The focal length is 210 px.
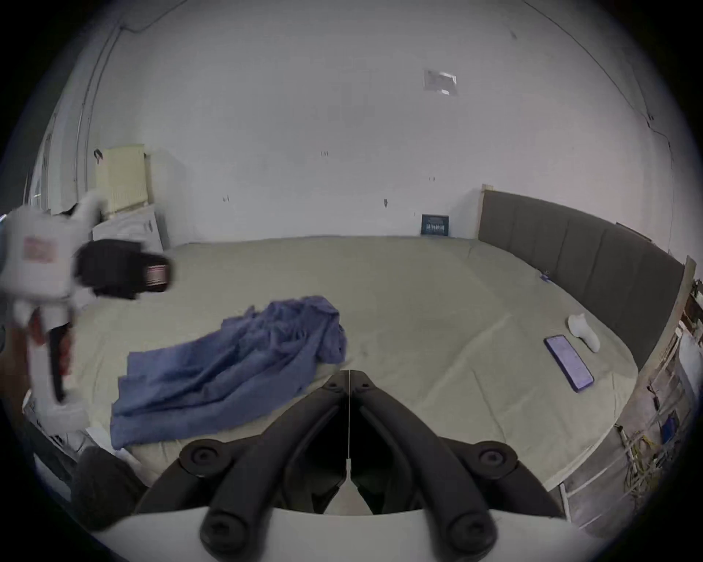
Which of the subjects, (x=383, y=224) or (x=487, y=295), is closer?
(x=487, y=295)

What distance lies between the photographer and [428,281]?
0.612 m

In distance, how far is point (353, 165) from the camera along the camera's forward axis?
102.1cm

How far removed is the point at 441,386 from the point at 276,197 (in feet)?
3.891

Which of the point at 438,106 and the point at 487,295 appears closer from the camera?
the point at 487,295

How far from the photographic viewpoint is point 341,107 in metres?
0.869

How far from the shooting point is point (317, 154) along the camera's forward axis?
99.1 centimetres

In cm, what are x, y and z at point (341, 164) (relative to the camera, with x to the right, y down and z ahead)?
(-5.3, -63.9, 101.8)

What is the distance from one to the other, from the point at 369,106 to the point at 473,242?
0.936 m

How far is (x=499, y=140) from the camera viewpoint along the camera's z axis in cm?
88.4

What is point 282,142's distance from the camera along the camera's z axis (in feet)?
3.124

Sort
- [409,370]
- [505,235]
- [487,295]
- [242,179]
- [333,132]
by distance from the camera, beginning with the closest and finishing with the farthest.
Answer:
[409,370] → [487,295] → [505,235] → [333,132] → [242,179]

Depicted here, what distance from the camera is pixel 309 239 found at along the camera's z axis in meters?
1.109

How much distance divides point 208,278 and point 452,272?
0.869m

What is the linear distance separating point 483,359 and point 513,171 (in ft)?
4.404

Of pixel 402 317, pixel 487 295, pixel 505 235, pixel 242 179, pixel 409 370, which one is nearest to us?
pixel 409 370

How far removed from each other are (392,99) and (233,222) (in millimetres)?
1195

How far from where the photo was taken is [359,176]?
3.446 feet

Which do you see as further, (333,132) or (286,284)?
(333,132)

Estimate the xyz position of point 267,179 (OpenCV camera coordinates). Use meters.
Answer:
(-0.486, -0.586, 1.045)

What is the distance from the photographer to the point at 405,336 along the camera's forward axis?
1.320ft

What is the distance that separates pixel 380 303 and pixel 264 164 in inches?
41.21

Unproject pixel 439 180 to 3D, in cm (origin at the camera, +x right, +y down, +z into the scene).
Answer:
(50.9, -58.3, 104.3)
